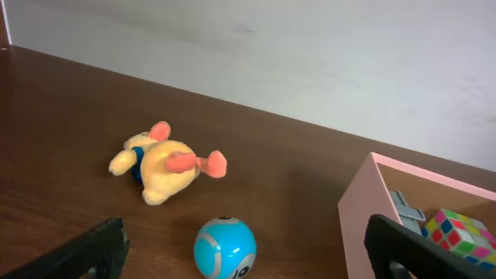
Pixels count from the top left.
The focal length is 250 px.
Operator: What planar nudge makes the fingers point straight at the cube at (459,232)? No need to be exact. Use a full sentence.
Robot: To center the cube at (459,232) on the tool axis, the gripper moves 26 cm to the right and 17 cm down.
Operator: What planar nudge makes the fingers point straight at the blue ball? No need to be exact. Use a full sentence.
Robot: To center the blue ball on the tool axis, the gripper moves 2 cm to the left and 10 cm down.
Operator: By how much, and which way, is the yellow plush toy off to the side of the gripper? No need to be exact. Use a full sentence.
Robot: Lining my fingers up with the yellow plush toy takes a sideways move of 9 cm to the left.
